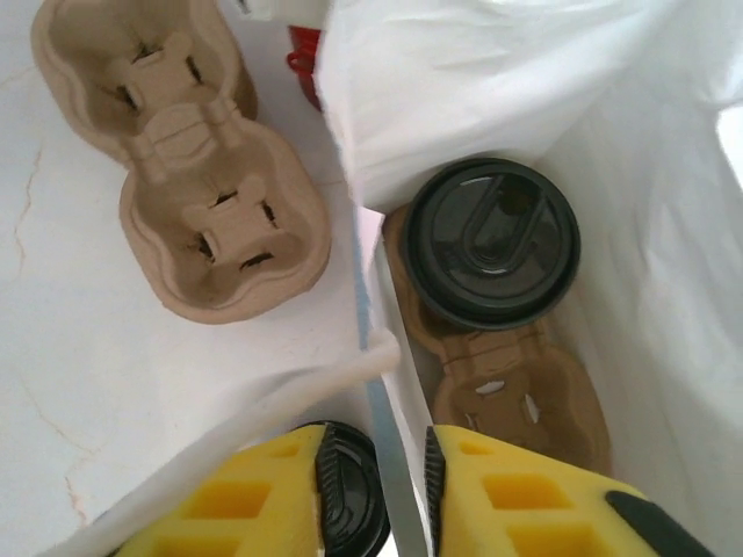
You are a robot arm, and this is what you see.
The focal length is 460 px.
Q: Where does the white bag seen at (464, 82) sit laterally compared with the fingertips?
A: 1.1 in to the right
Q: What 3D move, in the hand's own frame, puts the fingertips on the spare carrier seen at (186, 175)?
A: 4.4 in to the left, 0.4 in up, 7.6 in forward
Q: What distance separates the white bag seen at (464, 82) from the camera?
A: About 6.0 in
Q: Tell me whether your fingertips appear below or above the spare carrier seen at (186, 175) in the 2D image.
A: Below
